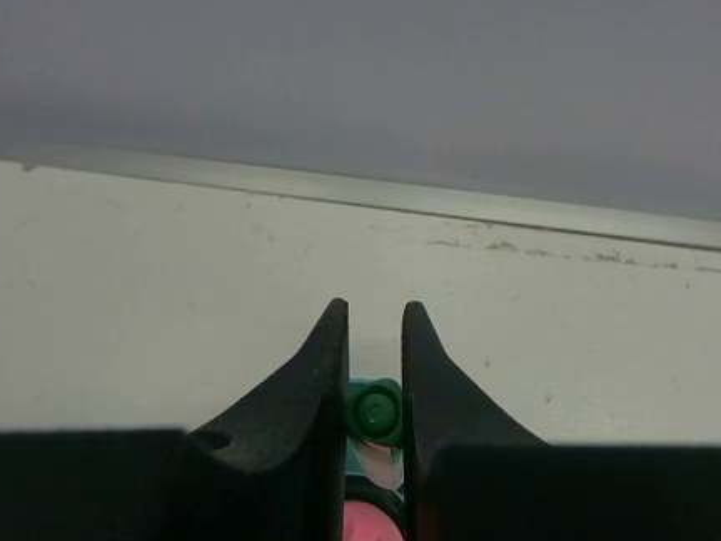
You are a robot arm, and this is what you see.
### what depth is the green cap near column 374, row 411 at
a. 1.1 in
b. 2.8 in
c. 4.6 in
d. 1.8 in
c

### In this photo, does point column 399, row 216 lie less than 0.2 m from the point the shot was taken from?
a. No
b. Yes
a

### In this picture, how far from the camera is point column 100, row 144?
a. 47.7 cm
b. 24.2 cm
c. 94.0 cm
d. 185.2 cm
a

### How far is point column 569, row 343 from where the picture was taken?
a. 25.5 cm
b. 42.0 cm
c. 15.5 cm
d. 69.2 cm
b

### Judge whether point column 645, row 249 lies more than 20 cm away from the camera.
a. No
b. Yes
b

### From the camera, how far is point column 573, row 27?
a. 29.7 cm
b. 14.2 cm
a

